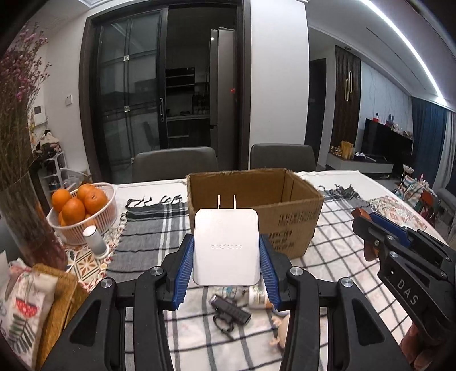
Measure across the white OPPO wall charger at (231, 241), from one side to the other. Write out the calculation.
Physical size ≈ 4.2 cm
Edges: (194, 241), (258, 241)
Size in pixels = 258 - 194 = 64 px
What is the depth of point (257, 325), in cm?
21.9
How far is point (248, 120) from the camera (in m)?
1.40
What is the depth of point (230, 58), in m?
1.30
